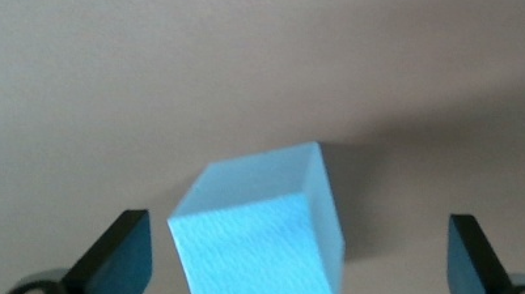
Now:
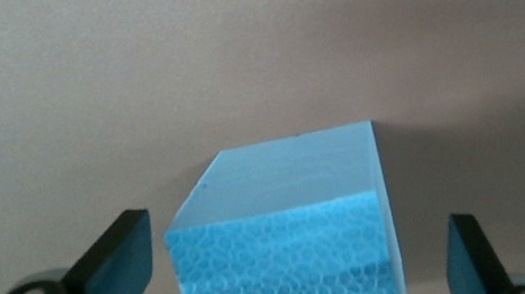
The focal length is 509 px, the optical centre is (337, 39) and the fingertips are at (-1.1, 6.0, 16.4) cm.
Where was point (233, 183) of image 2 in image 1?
[225, 184]
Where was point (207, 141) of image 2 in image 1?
[201, 152]
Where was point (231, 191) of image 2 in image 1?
[225, 189]
